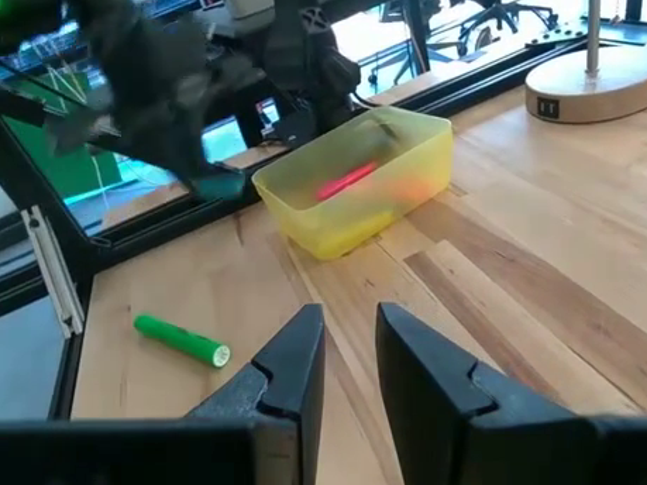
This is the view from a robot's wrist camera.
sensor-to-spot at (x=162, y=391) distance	37.0 cm
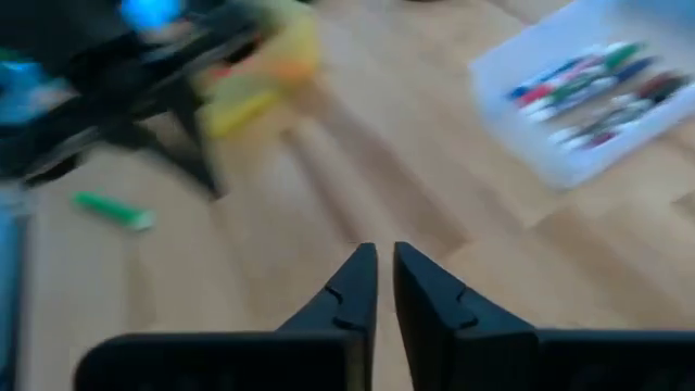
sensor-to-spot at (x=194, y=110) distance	23.2 cm
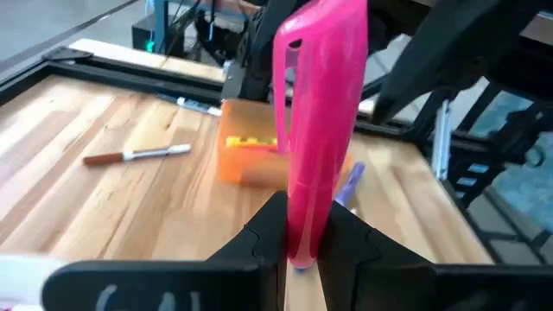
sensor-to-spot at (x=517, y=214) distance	200.2 cm
